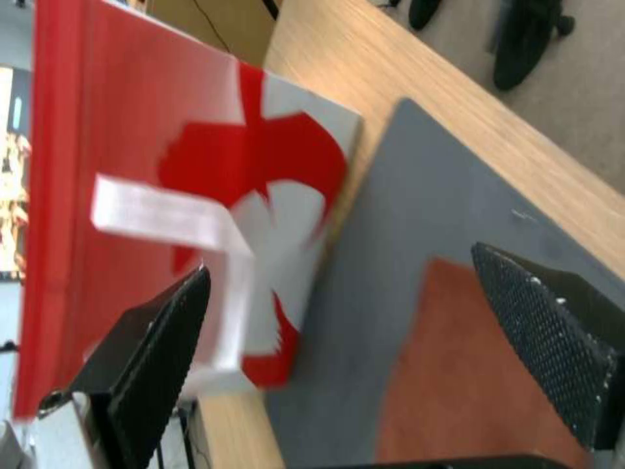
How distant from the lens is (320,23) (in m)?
0.454

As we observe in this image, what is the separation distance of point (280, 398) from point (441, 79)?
0.417 m

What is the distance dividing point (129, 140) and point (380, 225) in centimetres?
26.2

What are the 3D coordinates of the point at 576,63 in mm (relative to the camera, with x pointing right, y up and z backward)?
(710, 343, -853)

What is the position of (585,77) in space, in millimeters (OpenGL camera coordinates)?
(723, 310, -840)

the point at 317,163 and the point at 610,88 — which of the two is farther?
the point at 610,88

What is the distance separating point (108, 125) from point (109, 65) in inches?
1.35

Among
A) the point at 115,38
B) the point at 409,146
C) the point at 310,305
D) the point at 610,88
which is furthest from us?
the point at 610,88

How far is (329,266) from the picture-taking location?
1.451ft

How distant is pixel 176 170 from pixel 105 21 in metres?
0.099

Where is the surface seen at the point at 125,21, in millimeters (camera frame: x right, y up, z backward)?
(-142, 121, -239)

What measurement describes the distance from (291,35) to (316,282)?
0.295m

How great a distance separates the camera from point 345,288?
1.371ft

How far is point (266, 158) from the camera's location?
1.137ft

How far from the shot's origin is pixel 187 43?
26.8cm

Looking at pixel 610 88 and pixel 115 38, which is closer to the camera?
pixel 115 38

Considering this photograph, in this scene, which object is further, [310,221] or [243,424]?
[243,424]

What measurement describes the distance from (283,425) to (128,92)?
419mm

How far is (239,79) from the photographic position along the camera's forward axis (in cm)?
30.2

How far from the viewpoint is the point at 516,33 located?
88.5 centimetres

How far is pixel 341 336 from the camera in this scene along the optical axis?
0.417 meters

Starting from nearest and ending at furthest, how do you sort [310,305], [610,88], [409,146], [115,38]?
[115,38] → [409,146] → [310,305] → [610,88]

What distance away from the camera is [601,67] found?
814mm
